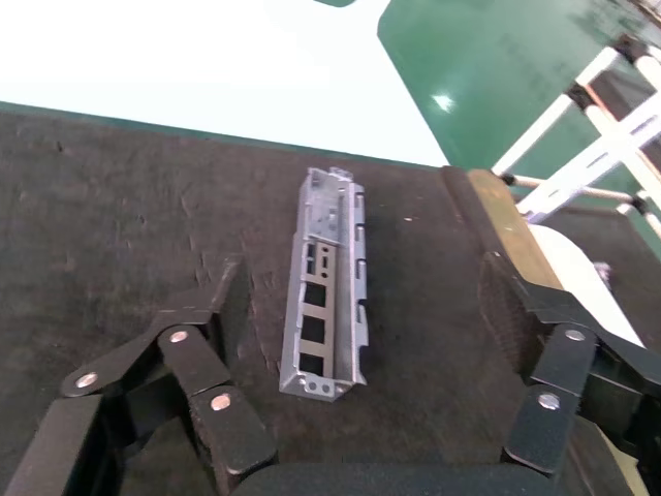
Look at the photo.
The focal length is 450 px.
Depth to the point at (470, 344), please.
About 10.3 inches
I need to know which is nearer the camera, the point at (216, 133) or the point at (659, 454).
The point at (659, 454)
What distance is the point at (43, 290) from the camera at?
About 7.0 inches
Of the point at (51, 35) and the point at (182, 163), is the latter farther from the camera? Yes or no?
No
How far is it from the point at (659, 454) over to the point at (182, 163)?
About 9.1 inches
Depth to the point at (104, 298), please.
About 7.3 inches
